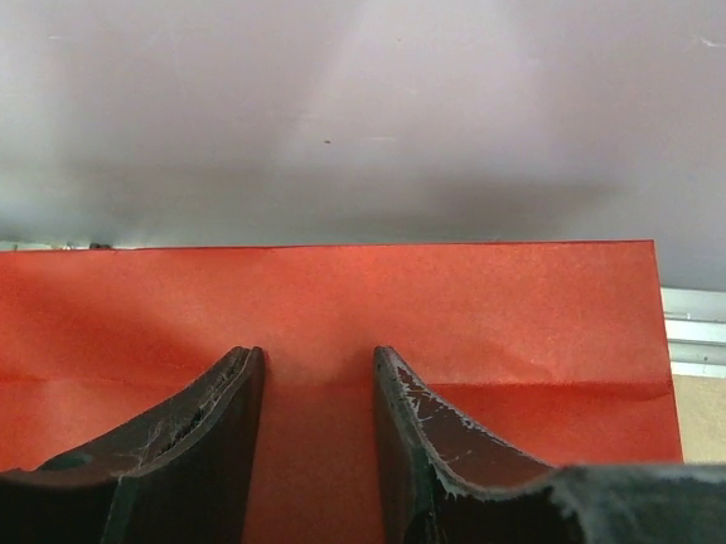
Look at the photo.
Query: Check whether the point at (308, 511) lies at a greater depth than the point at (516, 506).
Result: Yes
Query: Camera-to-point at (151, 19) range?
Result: Approx. 0.108 m
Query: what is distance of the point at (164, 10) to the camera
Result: Approx. 0.105 m
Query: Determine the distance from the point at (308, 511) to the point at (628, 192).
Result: Approx. 0.135 m
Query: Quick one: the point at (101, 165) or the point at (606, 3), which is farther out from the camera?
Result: The point at (101, 165)
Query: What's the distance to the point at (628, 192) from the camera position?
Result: Approx. 0.173 m
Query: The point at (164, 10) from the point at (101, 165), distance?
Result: Approx. 0.095 m
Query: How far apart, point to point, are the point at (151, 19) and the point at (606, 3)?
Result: Approx. 0.087 m
